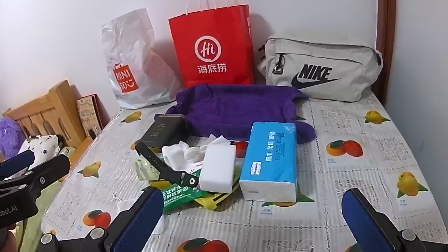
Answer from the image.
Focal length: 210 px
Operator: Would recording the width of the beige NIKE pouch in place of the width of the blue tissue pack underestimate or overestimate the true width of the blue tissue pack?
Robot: overestimate
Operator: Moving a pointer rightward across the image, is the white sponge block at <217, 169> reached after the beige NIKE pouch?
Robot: no
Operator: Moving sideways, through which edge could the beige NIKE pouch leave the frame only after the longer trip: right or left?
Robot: left
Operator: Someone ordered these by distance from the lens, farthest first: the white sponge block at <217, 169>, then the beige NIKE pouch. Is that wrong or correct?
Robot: wrong
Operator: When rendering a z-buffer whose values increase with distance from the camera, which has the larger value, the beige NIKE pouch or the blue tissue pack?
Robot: the beige NIKE pouch
